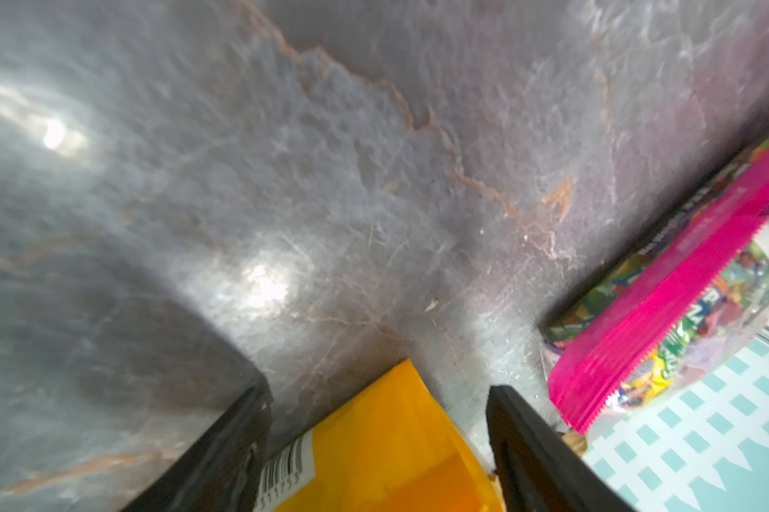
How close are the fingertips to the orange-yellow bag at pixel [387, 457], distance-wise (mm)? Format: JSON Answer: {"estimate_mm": 14}
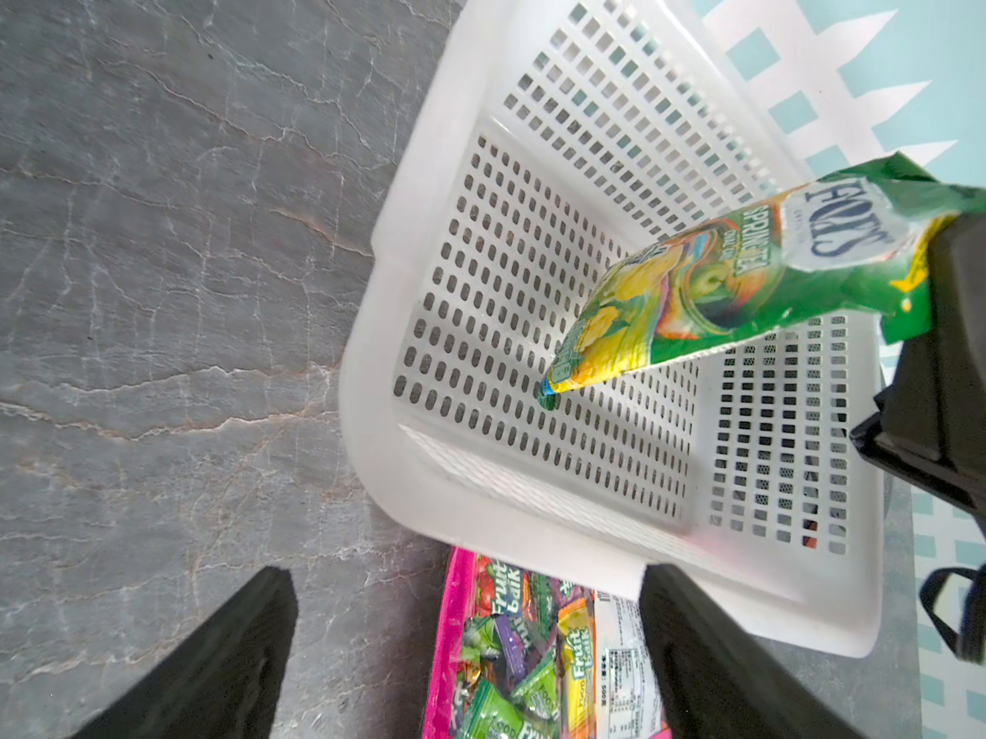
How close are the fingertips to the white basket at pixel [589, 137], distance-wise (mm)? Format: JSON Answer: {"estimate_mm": 262}
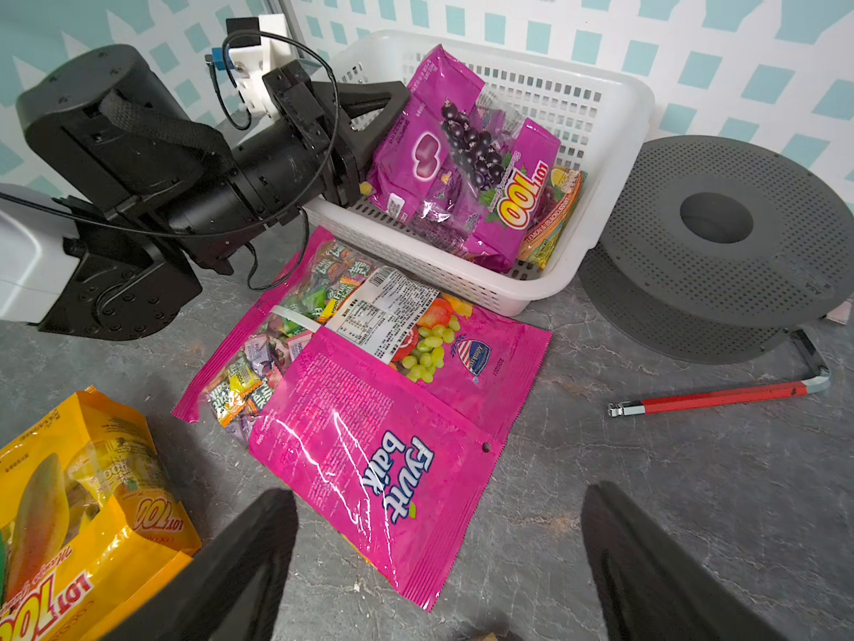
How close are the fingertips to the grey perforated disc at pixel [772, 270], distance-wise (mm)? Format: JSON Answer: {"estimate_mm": 328}
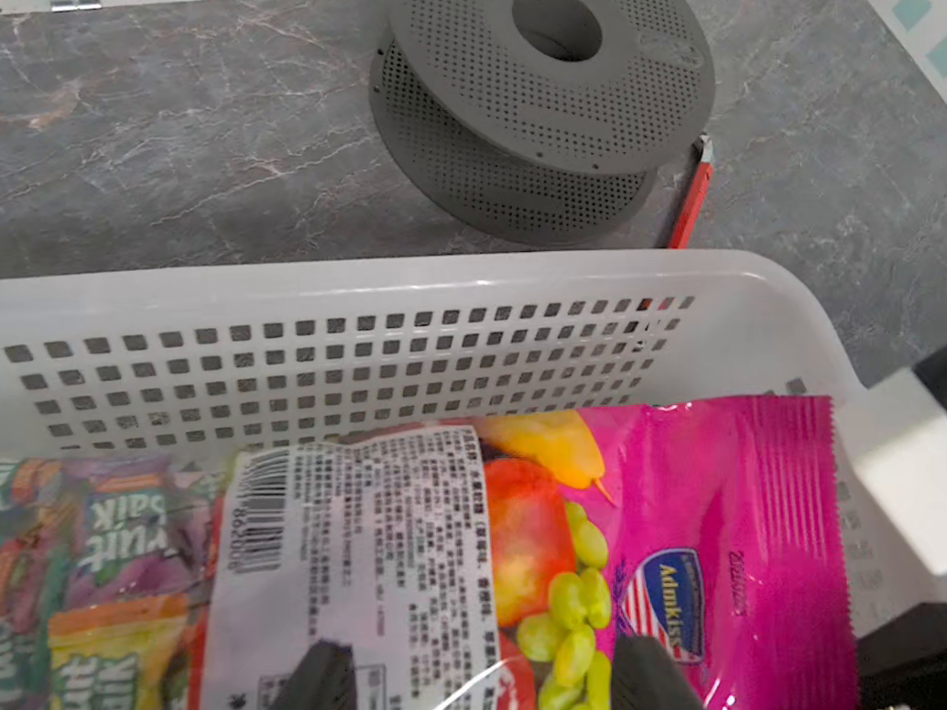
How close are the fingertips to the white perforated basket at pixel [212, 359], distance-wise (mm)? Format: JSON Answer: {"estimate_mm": 155}
